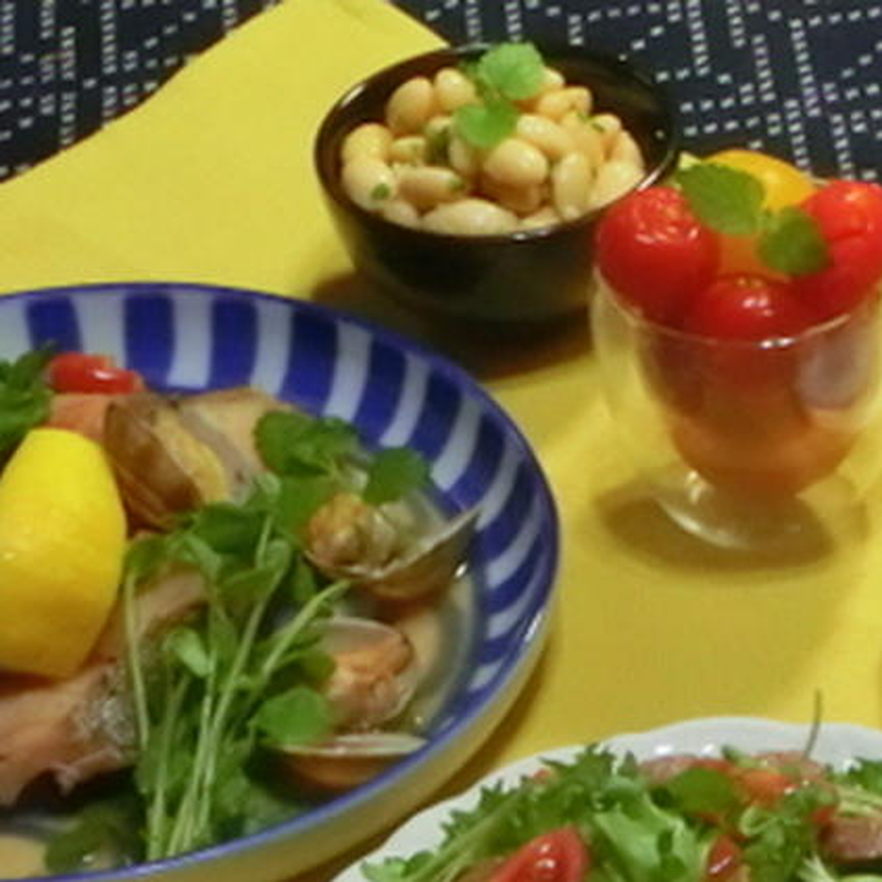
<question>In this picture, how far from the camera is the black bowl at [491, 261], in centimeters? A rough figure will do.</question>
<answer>Approx. 103 centimeters</answer>
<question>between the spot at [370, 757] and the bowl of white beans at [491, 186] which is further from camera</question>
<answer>The bowl of white beans at [491, 186]</answer>
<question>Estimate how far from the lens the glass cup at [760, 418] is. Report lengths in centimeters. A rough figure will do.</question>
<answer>Approx. 98 centimeters</answer>
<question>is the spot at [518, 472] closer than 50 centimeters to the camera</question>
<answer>No</answer>
